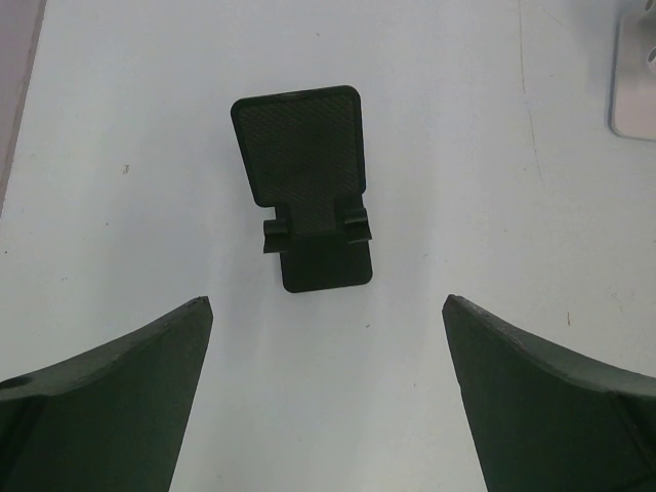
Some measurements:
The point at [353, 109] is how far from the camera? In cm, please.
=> Around 20.8 cm
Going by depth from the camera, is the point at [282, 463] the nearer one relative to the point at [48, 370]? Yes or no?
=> No
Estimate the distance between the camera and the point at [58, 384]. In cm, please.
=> Around 7.2 cm
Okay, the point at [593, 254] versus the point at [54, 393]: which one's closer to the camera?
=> The point at [54, 393]
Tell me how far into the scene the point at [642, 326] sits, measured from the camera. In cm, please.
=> Around 29.9 cm
